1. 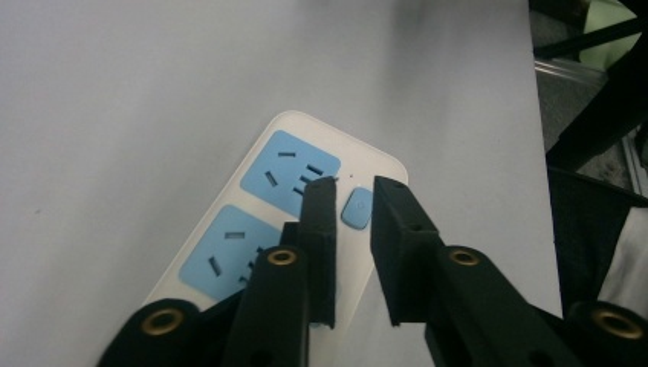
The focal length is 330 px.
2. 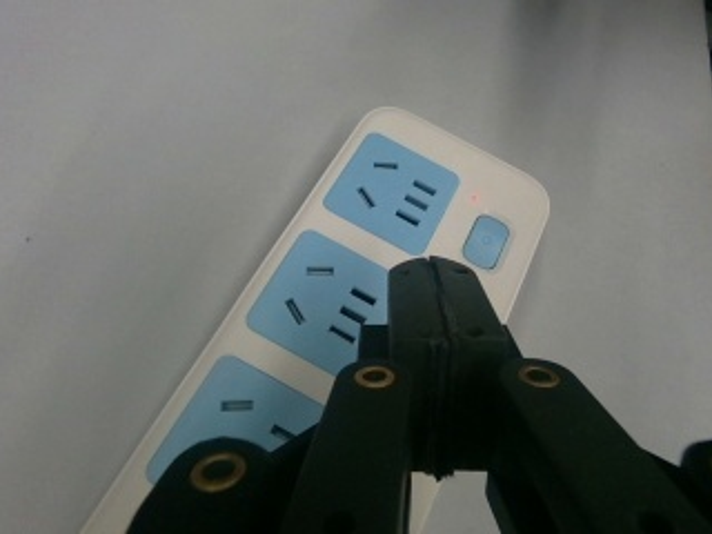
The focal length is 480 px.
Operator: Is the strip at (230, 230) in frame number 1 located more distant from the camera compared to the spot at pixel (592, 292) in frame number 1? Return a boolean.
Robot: False
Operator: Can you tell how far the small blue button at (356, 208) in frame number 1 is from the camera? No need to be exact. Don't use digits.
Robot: One hundred forty-one millimetres.
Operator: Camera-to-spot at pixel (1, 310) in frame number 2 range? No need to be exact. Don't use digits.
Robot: One hundred fifty-five millimetres.
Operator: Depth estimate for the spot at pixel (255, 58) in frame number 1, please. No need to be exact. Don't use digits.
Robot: Two hundred five millimetres.
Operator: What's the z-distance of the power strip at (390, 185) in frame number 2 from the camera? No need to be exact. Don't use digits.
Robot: One hundred fifty-one millimetres.
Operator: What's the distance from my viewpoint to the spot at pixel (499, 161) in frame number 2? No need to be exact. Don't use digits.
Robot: One hundred sixty millimetres.
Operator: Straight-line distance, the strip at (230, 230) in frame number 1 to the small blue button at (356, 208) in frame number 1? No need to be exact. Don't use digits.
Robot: Fifty-three millimetres.
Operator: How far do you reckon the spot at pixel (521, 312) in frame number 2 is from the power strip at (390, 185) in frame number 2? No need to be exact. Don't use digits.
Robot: Sixty-eight millimetres.
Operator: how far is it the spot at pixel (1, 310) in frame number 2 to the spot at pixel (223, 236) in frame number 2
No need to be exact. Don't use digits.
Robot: Seventy millimetres.
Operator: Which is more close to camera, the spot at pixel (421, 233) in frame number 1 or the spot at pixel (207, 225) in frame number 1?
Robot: The spot at pixel (421, 233) in frame number 1.
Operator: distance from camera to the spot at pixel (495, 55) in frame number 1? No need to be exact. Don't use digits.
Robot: Two hundred thirty-three millimetres.
